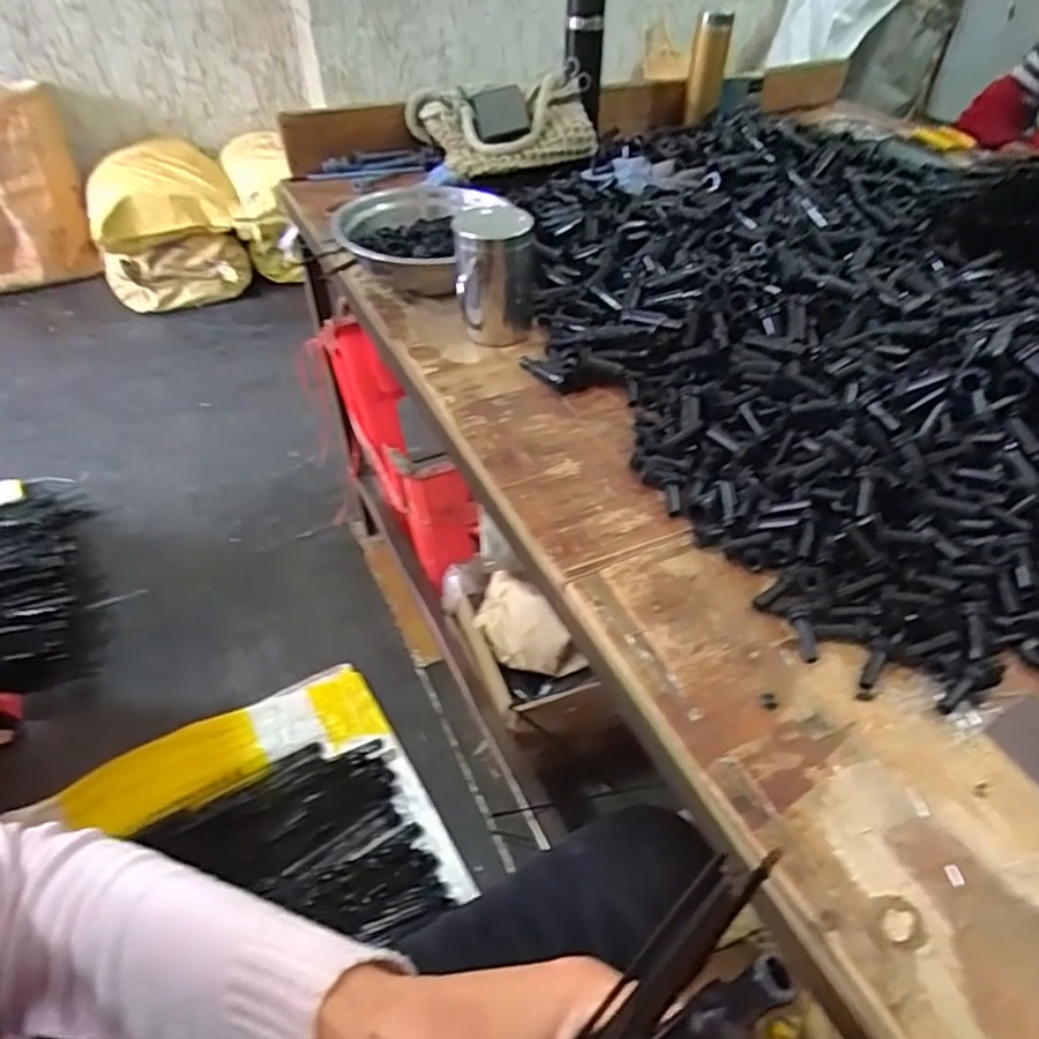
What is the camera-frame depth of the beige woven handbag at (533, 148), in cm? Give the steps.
Opposite edges: (412, 134), (582, 104)
True size across the line of sight ≈ 26.7 cm
Apparent size = √((582 - 412)² + (134 - 104)²) = 173 px
Focal length ≈ 690 px
Depth = focal length × true size / apparent size = 690 × 26.7 / 173 = 106.5 cm
